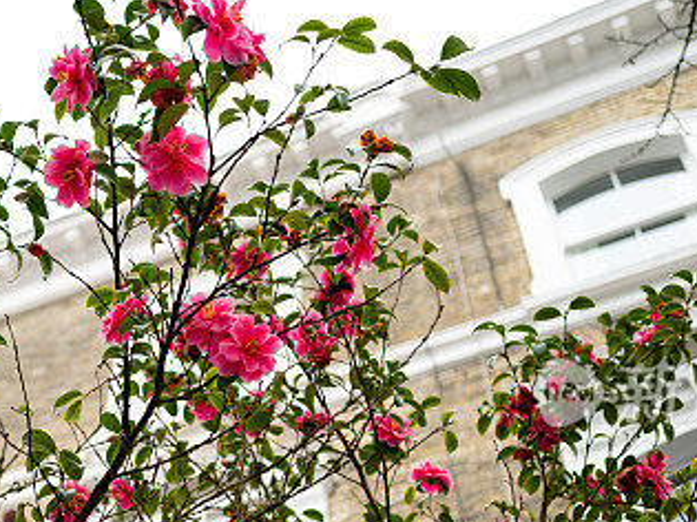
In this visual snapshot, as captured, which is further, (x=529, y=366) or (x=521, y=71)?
(x=521, y=71)

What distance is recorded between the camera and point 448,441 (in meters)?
5.45

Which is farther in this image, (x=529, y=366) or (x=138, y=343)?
(x=529, y=366)

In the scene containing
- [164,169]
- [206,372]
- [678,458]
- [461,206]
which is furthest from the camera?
[461,206]

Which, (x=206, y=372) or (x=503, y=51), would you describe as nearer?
(x=206, y=372)

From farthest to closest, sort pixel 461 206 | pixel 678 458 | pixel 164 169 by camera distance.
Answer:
pixel 461 206
pixel 678 458
pixel 164 169

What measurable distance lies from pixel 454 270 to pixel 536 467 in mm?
5345

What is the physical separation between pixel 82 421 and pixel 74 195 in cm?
715

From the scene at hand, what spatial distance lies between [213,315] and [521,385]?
5.83 feet

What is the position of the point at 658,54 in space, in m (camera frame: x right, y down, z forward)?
(3.07, -2.06, 12.37)

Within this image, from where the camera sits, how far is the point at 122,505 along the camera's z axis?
4.95 meters

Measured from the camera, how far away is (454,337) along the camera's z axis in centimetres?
996

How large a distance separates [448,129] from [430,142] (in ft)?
0.77

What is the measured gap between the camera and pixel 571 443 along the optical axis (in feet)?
17.7

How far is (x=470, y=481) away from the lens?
851cm

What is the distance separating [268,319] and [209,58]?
1.43 metres

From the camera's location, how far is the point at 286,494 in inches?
184

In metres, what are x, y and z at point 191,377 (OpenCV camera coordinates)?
(-0.67, 0.49, 4.69)

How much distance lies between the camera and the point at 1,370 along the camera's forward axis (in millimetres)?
12606

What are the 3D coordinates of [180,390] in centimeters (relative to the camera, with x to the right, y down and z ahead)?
(-76, 58, 493)

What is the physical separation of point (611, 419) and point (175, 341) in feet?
6.97

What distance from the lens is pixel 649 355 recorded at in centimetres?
529

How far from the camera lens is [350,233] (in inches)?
194
